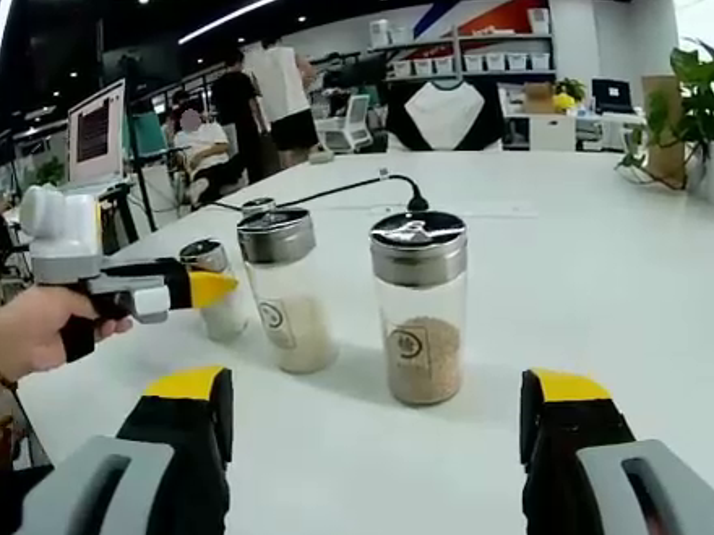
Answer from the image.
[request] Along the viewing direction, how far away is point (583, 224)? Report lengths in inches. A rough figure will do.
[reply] 16 inches
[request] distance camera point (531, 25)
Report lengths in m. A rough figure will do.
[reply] 3.33 meters
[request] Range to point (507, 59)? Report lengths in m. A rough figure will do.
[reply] 3.62 meters
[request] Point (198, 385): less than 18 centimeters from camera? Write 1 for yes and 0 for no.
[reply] 1
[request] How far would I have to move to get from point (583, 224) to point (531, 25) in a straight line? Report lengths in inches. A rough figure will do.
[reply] 188 inches
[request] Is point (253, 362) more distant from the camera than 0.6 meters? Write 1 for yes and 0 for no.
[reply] 0
